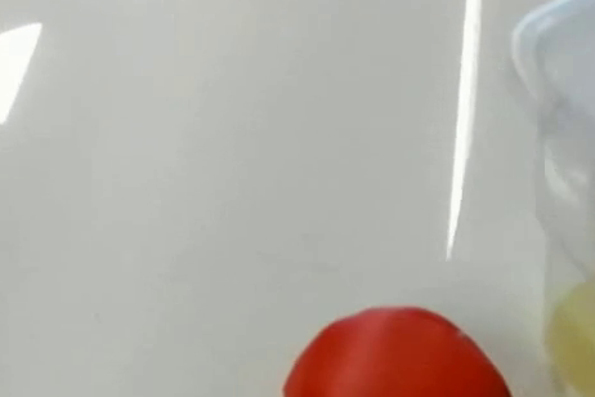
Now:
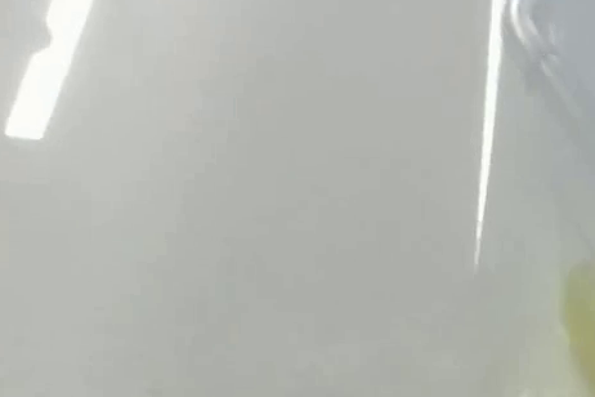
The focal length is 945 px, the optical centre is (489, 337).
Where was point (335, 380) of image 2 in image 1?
[485, 263]
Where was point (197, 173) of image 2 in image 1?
[341, 78]
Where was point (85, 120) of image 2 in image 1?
[231, 26]
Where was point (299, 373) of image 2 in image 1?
[452, 255]
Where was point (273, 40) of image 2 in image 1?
out of view
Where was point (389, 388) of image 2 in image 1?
[534, 271]
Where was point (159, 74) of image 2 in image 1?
out of view
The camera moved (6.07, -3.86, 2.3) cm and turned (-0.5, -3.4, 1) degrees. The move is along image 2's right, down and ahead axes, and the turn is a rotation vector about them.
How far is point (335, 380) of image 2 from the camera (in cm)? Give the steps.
Match in image 1: (485, 263)
Lens distortion: small
Corrected for the turn = (485, 263) rotated by (0.5, 3.4, -1) degrees = (540, 254)
Disparity in x = 540 - 335 = 205 px
Pixels from centre = 540 - 489 = 51 px
Depth = (focal length * move right - pixels from centre * move ahead) / disparity = (945 * 6.07 - 51 * 2.3) / 205 = (5736.15 - 117.3) / 205 = 5618.85 / 205 = 27.4 cm
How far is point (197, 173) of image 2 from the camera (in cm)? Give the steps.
Match in image 1: (341, 78)
Lens distortion: small
Corrected for the turn = (341, 78) rotated by (0.5, 3.4, -1) degrees = (393, 73)
Disparity in x = 393 - 197 = 196 px
Pixels from centre = 393 - 489 = -96 px
Depth = (focal length * move right - pixels from centre * move ahead) / disparity = (945 * 6.07 - (-96) * 2.3) / 196 = (5736.15 - (-220.8)) / 196 = 5956.95 / 196 = 30.4 cm
